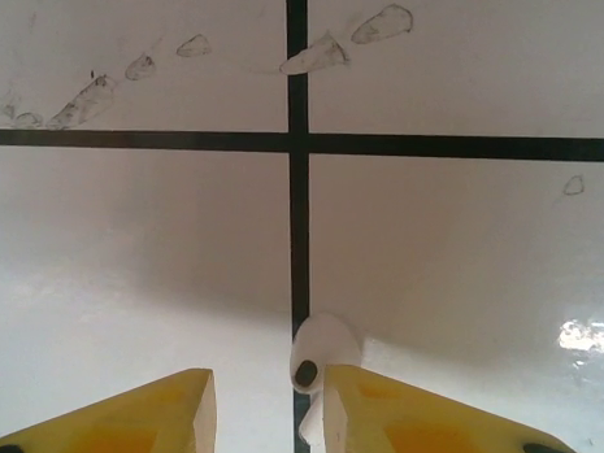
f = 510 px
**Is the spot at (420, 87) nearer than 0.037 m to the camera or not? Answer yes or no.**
no

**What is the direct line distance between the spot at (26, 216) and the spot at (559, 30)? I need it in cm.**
around 11.9 cm

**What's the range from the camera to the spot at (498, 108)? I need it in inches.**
around 3.5 in

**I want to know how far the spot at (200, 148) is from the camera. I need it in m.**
around 0.104 m

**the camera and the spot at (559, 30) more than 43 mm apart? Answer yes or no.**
yes

